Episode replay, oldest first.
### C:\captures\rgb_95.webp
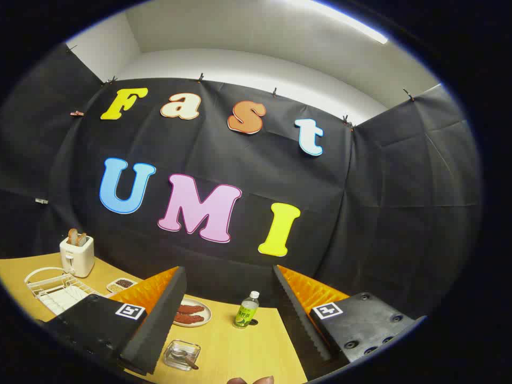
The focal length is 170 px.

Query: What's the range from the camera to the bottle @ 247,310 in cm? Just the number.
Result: 44.2
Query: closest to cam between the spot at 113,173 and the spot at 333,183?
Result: spot at 113,173
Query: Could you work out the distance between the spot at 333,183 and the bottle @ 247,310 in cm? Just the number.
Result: 82.6
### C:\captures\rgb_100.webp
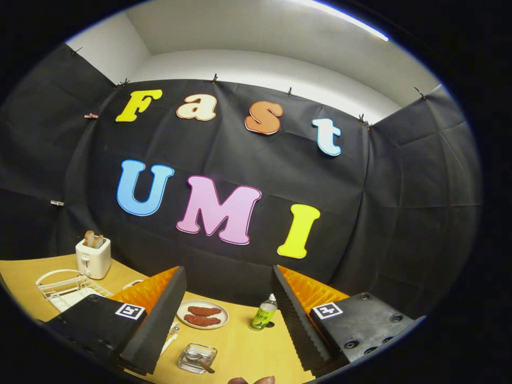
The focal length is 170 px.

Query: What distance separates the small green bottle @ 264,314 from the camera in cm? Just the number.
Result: 43.4
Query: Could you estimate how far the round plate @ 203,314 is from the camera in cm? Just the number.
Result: 46.6
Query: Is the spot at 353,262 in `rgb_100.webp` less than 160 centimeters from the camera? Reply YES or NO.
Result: YES
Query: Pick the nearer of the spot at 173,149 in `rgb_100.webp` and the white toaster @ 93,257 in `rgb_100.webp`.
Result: white toaster @ 93,257 in `rgb_100.webp`
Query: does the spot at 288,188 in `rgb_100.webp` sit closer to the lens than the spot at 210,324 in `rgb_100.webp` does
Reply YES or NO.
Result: NO
